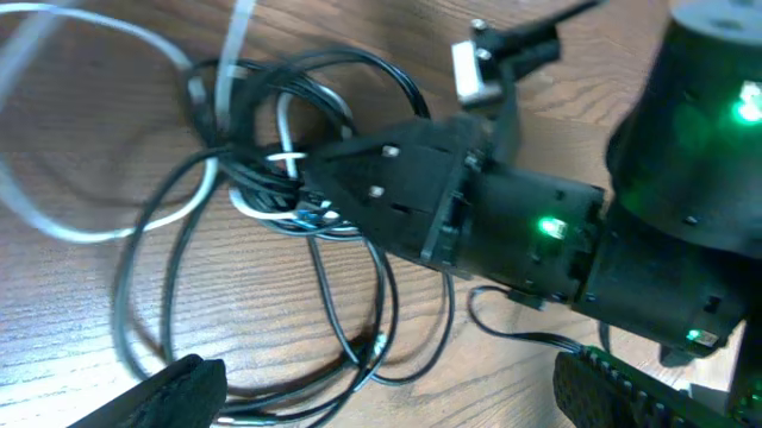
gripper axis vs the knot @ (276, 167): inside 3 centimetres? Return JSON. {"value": false}
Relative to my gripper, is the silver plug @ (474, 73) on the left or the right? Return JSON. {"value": "right"}
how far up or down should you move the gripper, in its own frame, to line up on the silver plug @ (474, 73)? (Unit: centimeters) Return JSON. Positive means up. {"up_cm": 5.0}
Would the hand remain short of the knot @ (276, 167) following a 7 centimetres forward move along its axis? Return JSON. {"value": true}
